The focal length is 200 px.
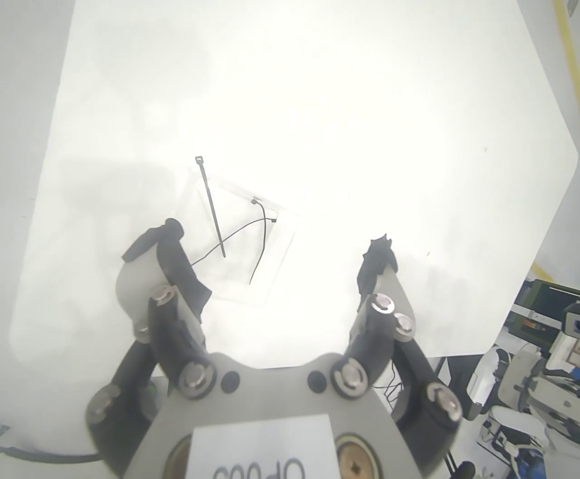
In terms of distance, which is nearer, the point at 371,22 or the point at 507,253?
the point at 371,22

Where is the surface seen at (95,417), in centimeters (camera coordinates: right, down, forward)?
(-6.0, 5.9, 6.6)

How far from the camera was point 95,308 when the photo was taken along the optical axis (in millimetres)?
170

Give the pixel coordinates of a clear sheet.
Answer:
[277,254]

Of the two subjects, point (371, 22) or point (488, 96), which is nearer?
point (371, 22)

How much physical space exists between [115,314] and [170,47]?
0.221 meters

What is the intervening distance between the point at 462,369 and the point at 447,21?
8.733 ft

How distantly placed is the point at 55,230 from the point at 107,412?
150mm

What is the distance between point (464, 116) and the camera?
12.24 inches

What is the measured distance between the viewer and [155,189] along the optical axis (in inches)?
6.63

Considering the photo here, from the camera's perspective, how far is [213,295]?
210mm

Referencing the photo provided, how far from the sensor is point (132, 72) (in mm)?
146

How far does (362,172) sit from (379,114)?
0.227 feet

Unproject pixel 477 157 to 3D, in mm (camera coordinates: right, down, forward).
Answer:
(347, -140, 352)

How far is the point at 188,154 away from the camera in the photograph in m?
0.172

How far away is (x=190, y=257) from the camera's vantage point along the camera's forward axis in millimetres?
191

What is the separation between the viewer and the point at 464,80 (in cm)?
29.3

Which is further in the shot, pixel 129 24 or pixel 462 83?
pixel 462 83

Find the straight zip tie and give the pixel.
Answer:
(210, 207)
